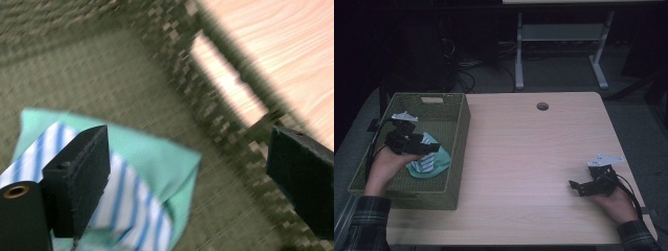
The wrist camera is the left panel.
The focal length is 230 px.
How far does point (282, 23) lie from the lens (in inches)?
13.00

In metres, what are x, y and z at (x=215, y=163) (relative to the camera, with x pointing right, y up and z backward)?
(0.049, -0.038, -0.227)

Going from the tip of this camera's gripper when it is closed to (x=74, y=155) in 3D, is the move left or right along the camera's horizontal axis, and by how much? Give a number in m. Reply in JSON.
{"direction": "left", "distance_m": 0.040}

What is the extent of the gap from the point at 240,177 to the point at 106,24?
24.0 centimetres

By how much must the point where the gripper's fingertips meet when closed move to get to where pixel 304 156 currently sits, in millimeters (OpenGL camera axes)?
(36, -3, 37)

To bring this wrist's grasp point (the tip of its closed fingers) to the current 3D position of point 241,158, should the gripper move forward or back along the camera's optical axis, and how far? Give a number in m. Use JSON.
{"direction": "forward", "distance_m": 0.088}

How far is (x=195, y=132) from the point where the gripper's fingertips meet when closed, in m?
0.126

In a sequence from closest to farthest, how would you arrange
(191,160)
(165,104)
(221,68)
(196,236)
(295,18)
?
(196,236)
(191,160)
(165,104)
(221,68)
(295,18)

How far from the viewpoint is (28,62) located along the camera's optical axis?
0.251 m

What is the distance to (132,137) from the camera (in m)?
0.226

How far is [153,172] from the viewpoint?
0.214m

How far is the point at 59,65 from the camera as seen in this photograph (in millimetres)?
254

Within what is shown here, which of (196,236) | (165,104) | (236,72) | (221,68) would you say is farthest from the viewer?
(221,68)

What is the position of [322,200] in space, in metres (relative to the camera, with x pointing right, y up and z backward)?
(0.048, -0.023, -0.069)

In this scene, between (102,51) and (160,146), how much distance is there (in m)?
0.135

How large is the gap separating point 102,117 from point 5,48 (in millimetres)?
140

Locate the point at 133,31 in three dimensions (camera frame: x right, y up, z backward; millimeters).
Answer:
(-42, 117, -283)

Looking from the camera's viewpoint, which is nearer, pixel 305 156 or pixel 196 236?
pixel 305 156

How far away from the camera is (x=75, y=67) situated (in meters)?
0.255

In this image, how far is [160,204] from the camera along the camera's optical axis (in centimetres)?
20.3

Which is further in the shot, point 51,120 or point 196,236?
point 51,120

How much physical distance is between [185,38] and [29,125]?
170 mm

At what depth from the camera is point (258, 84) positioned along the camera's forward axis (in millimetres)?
137

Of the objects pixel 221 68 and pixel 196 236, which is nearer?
pixel 196 236

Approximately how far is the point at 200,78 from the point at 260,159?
85 millimetres

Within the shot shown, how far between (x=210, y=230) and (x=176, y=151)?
0.257 ft

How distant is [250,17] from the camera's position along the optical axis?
1.074 ft
